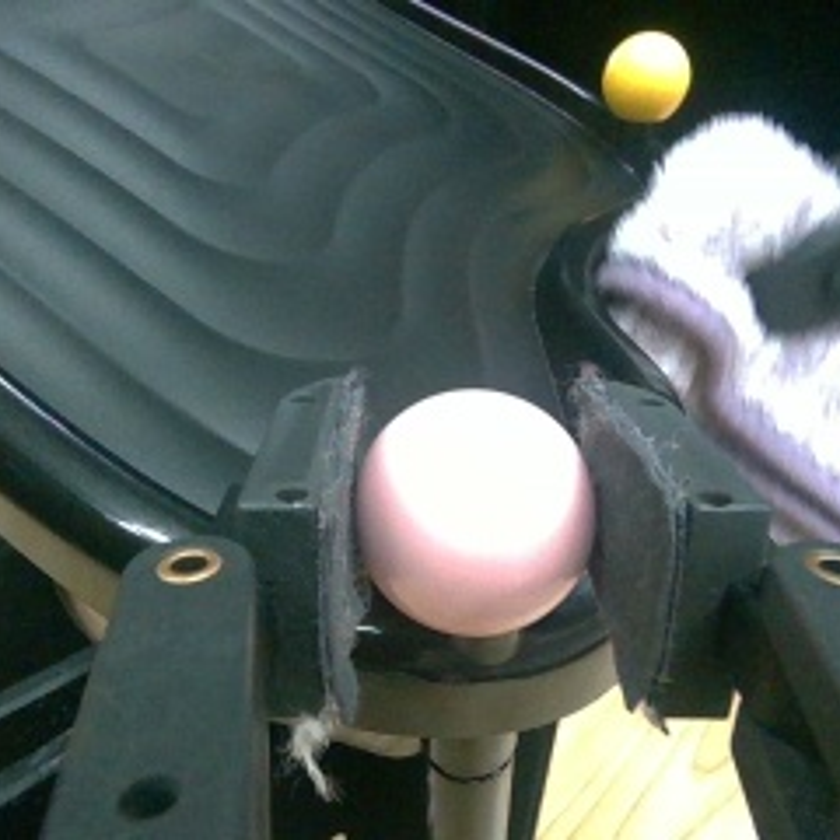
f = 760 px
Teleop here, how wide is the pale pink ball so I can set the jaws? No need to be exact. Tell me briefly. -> roughly 29 millimeters
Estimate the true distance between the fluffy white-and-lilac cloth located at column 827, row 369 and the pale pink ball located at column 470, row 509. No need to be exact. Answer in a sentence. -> My estimate is 147 millimeters.
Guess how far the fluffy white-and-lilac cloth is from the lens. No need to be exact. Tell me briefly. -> Around 193 millimeters.
